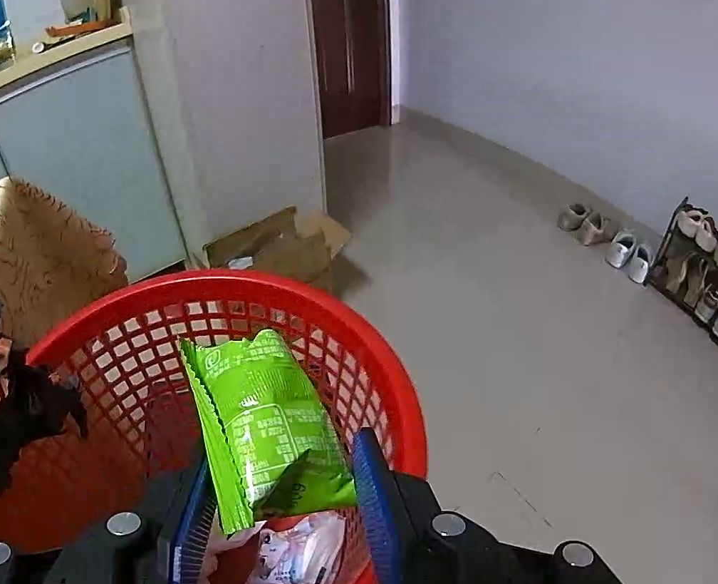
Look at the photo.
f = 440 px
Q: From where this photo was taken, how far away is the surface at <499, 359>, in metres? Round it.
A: 1.06 m, roughly.
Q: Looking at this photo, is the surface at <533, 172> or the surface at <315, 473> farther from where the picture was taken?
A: Probably the surface at <533, 172>.
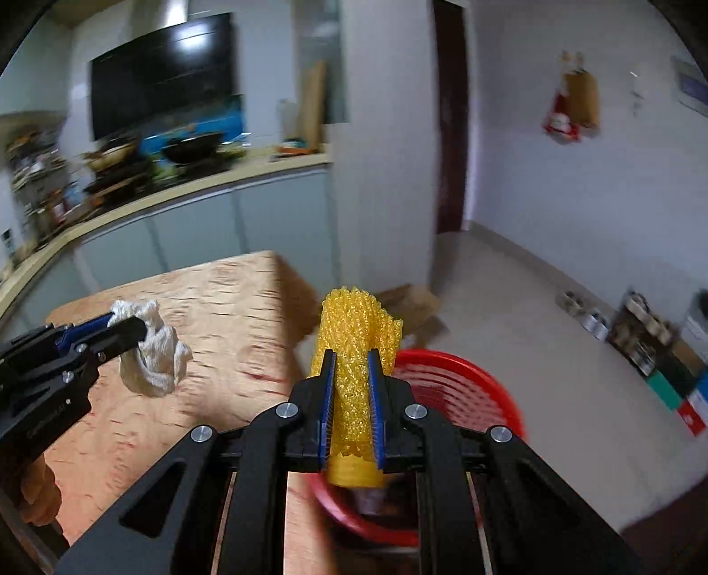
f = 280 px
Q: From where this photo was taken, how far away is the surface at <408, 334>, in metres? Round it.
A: 1.06 m, roughly.
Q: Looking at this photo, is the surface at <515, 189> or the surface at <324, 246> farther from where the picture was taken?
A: Probably the surface at <515, 189>.
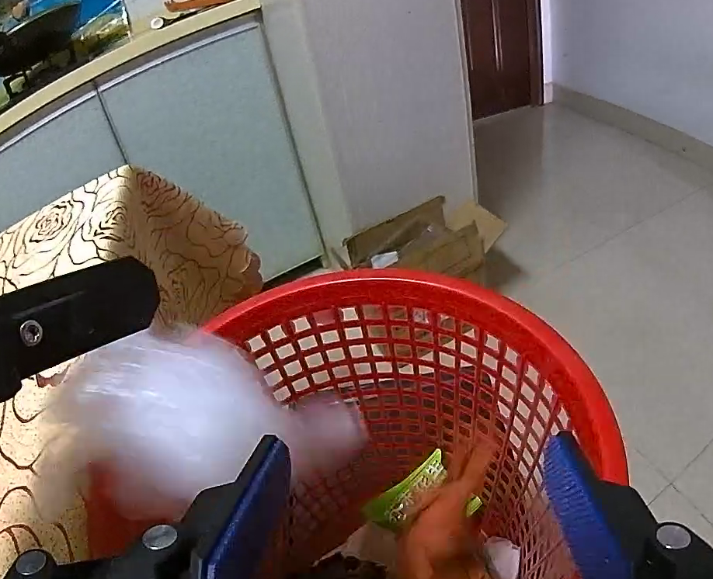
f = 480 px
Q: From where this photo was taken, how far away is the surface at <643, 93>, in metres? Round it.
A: 1.58 m, roughly.
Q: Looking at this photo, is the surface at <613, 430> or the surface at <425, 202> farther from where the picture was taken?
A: Probably the surface at <425, 202>.
